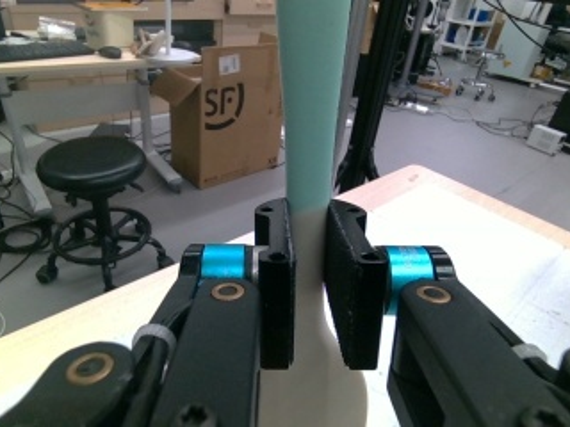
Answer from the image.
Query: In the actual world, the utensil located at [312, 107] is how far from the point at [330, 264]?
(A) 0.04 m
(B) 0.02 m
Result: (A) 0.04 m
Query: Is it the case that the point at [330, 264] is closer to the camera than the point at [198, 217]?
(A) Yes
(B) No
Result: (A) Yes
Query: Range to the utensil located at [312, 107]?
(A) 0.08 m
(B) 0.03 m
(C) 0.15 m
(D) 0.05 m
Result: (A) 0.08 m
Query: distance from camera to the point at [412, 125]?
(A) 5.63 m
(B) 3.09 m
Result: (B) 3.09 m
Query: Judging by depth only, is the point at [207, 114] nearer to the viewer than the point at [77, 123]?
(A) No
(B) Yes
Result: (B) Yes
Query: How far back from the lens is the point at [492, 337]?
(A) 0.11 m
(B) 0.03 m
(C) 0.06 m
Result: (C) 0.06 m
